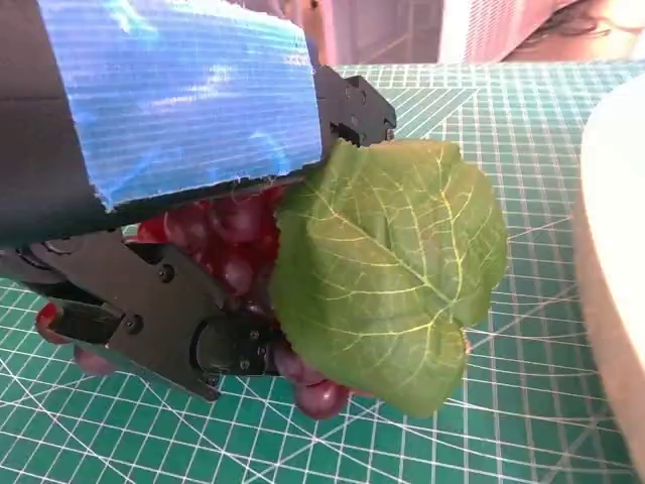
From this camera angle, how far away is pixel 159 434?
0.442 feet

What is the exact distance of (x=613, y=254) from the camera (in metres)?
0.100

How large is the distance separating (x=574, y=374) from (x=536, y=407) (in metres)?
0.020

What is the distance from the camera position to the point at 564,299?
6.23 inches

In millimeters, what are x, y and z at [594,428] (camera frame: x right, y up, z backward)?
(86, -58, -124)

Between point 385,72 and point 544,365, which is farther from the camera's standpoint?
point 385,72

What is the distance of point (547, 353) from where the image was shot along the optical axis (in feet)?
0.468

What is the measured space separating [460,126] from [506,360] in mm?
167

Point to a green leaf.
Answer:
[388, 273]

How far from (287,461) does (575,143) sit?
23.3 centimetres

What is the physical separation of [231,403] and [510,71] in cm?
31.5

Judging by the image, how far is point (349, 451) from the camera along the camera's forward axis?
12.5 centimetres

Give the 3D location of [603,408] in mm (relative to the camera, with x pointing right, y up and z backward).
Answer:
(92, -54, -127)

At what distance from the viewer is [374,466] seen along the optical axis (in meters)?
0.121

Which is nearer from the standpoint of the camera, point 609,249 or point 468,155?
point 609,249

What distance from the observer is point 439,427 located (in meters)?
0.128

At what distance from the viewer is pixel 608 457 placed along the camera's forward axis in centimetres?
11.8

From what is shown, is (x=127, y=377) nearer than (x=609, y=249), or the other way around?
(x=609, y=249)
